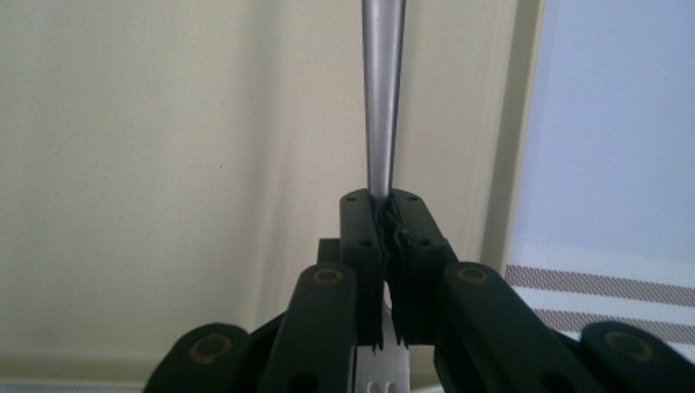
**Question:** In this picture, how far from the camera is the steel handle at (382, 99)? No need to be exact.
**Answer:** 3 in

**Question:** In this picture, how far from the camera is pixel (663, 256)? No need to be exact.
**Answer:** 8 in

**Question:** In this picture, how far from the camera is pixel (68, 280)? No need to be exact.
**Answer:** 6 in

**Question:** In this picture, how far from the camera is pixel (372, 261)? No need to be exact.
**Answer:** 3 in

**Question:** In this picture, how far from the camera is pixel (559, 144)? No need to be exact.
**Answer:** 8 in

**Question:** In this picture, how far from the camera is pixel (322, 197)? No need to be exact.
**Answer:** 7 in

